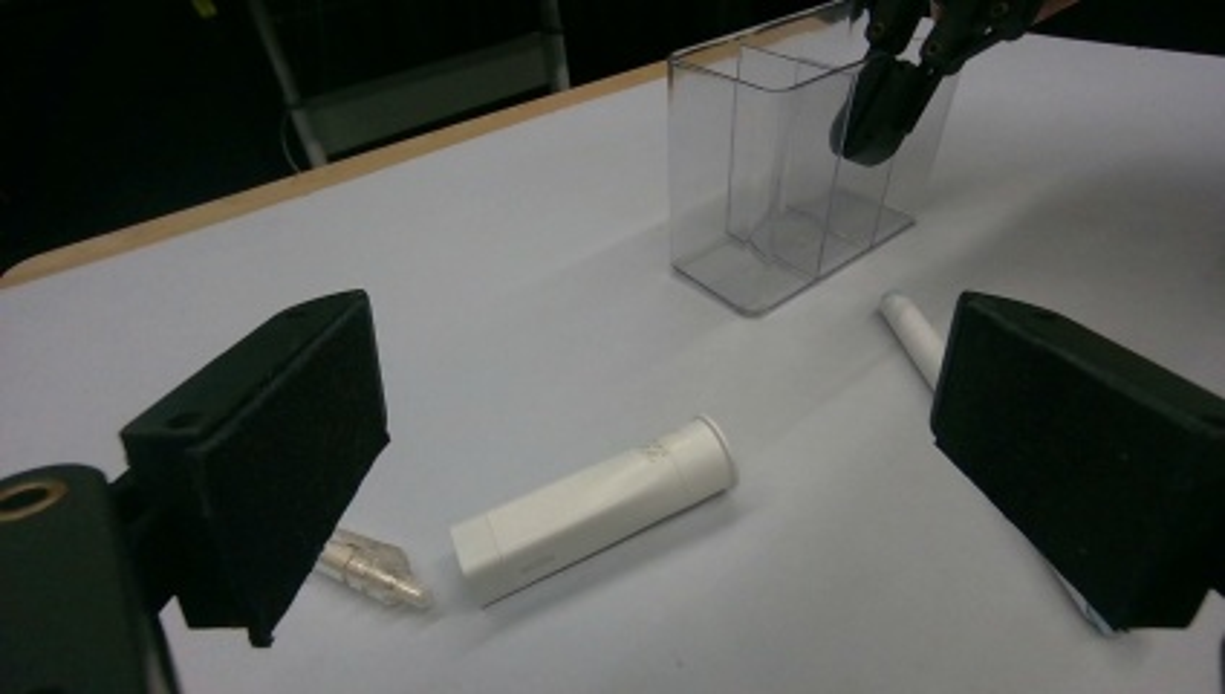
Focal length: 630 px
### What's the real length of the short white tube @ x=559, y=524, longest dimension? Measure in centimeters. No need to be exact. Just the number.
9

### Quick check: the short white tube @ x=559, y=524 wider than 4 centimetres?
no

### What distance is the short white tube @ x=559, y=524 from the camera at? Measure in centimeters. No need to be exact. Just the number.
19

